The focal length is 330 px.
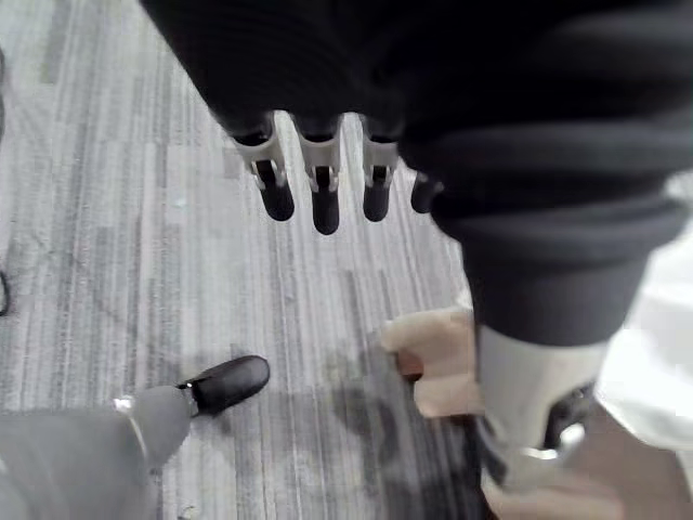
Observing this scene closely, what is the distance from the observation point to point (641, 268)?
0.051m

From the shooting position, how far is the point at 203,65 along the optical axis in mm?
71

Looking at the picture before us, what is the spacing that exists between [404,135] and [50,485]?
22.7 cm

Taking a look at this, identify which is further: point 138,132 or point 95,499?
point 138,132

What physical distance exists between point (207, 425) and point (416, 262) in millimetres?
487

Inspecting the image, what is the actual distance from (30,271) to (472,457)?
81.4cm

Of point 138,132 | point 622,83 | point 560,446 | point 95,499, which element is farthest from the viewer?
point 138,132

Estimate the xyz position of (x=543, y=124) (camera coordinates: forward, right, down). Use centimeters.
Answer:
(4.7, 2.7, -2.1)

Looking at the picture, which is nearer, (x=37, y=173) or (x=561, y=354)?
(x=561, y=354)

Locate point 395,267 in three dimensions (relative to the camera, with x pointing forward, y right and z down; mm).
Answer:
(687, 84, -4)

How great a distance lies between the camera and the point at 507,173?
0.167 feet

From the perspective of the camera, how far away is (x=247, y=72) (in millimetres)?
71

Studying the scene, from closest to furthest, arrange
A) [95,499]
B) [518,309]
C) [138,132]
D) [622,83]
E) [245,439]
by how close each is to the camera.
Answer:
[622,83], [518,309], [95,499], [245,439], [138,132]

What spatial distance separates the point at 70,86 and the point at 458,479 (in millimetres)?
1014

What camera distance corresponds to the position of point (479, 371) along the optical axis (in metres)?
0.085

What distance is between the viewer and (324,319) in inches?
24.10

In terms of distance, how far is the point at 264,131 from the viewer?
0.112 meters

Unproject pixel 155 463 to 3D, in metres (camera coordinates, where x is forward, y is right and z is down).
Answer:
(0.271, -0.168, 0.162)

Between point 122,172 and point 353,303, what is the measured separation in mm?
477

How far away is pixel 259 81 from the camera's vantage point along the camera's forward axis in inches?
2.87

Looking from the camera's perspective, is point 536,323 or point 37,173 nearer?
point 536,323

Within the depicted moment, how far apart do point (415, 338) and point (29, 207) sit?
65.5cm

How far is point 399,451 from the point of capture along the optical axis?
58.4cm
